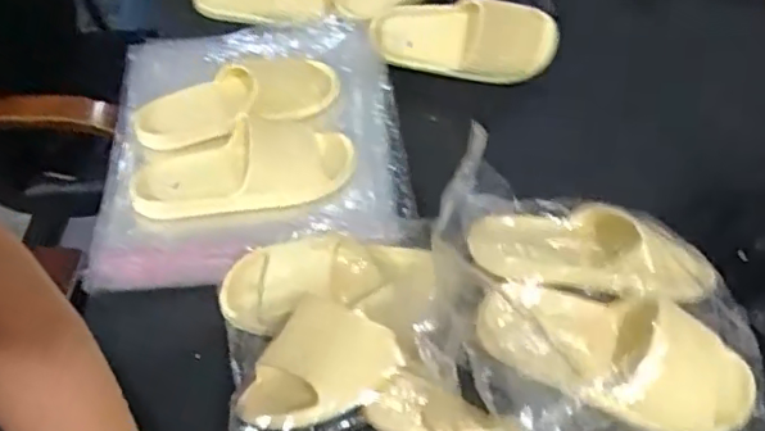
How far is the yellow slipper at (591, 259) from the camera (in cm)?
67.4
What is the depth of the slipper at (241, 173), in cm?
86.1
